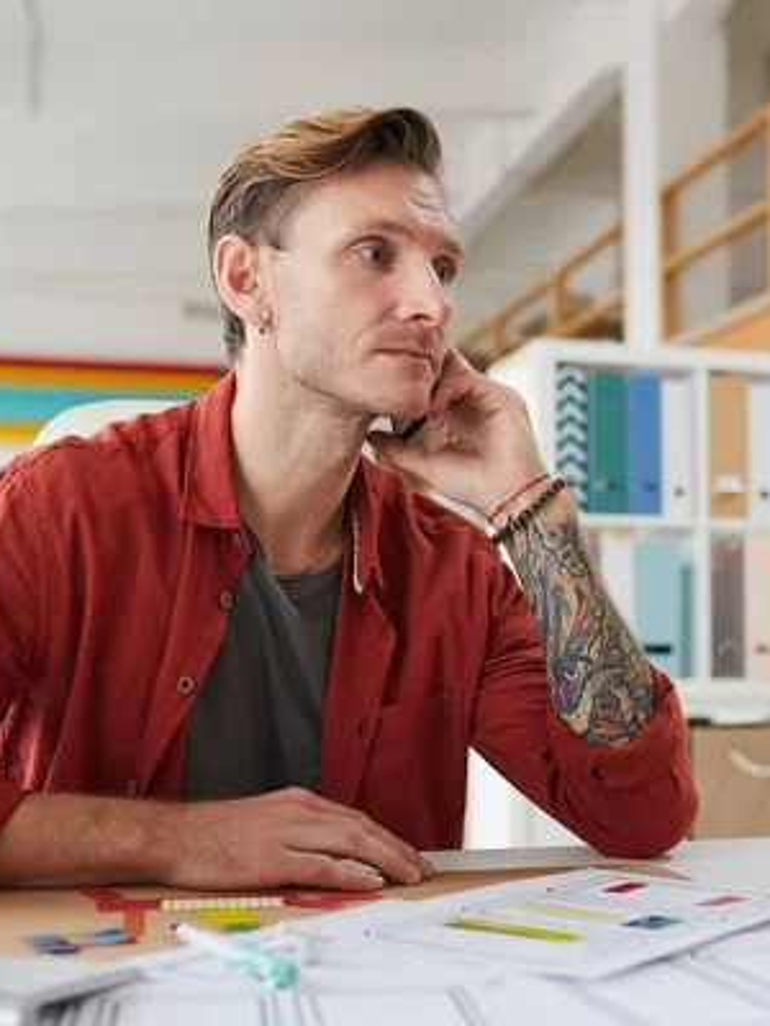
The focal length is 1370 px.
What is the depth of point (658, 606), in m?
3.078
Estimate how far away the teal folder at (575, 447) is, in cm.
303.5
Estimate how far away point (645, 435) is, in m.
3.100
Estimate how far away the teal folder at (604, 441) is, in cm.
306.8
